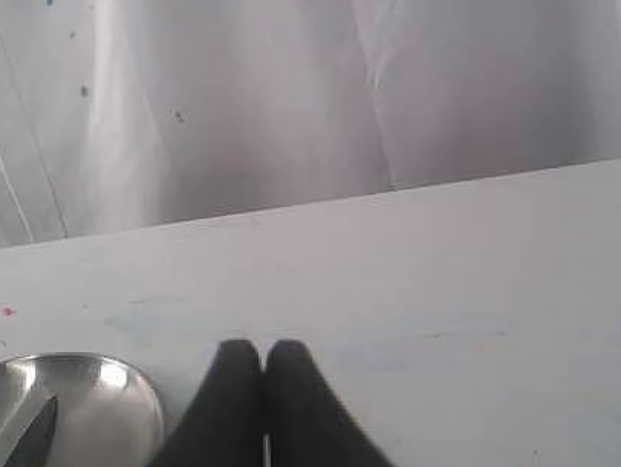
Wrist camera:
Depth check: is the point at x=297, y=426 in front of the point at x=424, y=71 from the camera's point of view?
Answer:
Yes
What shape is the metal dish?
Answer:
The metal dish is round.
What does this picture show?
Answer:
It shows a mostly bare white tabletop seen from behind a dark gripper, with a silver dish off to one side and a whitish sheet in the background.
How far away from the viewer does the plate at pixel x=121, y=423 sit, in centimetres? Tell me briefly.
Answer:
The plate at pixel x=121, y=423 sits 46 centimetres from the camera.
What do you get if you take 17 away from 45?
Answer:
Taking 17 away from 45 leaves 28.
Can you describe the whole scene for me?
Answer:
A white surface with a few faint smudges stretches across the view, with a pale, creased sheet hanging behind it. A shiny metal dish sits at the lower left with a dark and light object in it. Two dark gripper fingers reach up from the bottom edge.
